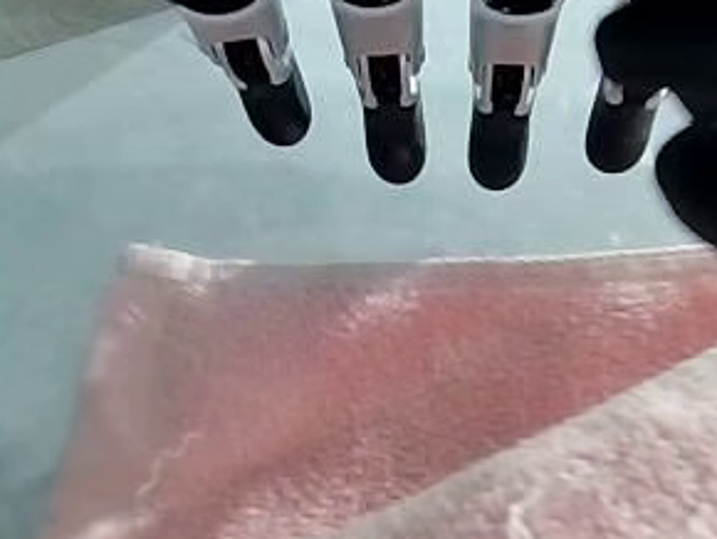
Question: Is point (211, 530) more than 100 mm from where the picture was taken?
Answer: yes

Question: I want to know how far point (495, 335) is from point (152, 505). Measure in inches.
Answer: 4.0

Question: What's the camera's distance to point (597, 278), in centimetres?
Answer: 21.3

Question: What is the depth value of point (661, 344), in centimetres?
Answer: 20.1

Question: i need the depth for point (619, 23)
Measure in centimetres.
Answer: 6.6

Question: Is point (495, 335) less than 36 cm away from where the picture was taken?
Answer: yes

